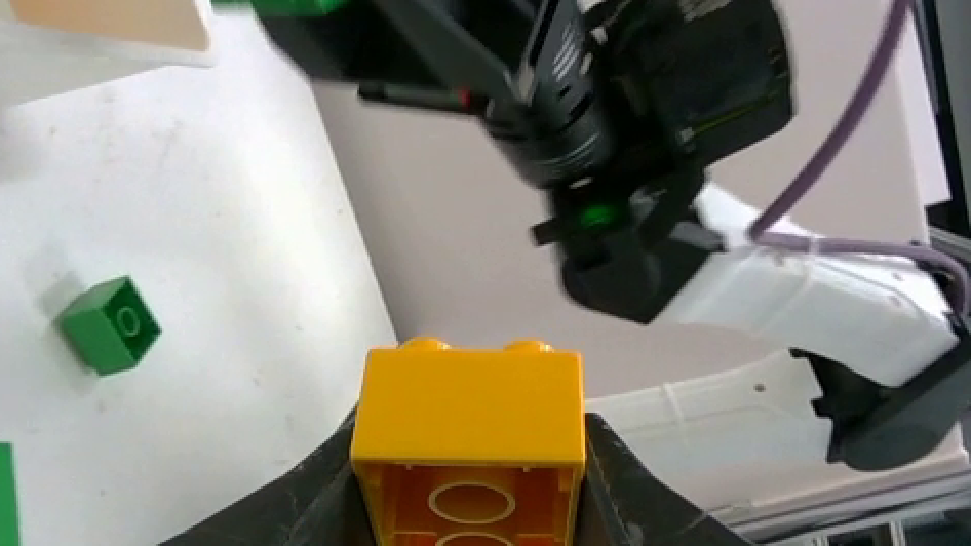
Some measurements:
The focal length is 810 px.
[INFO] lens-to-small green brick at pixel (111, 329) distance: 33.8 cm.
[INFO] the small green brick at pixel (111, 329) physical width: 3.5 cm.
